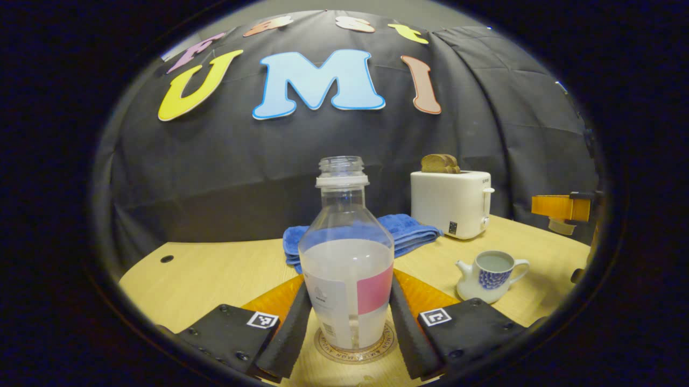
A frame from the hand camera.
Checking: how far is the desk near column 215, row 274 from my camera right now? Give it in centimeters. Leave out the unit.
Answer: 25.4
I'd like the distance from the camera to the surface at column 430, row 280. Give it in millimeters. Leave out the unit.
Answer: 213
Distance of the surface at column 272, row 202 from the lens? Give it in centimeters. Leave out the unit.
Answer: 40.1
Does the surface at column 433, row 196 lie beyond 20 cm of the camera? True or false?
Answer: true
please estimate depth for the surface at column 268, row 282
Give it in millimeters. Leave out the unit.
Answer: 253
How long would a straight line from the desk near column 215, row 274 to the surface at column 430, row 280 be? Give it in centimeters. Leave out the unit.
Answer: 41.2
